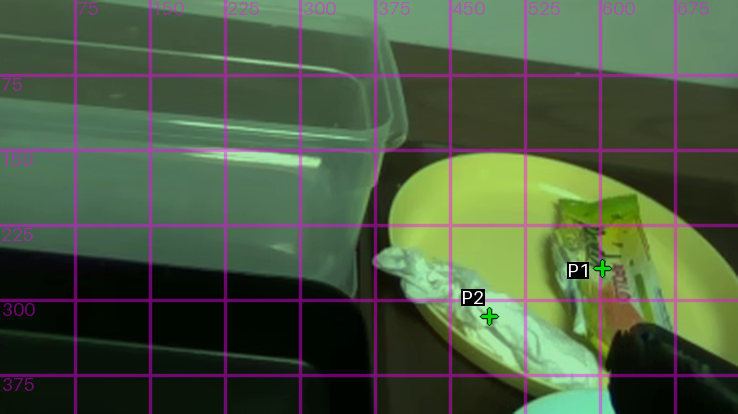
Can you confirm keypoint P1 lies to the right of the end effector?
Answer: Yes.
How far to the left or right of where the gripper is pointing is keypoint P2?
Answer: 81 millimetres to the right.
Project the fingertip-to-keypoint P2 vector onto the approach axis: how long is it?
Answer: 146 millimetres.
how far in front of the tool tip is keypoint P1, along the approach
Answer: 214 millimetres.
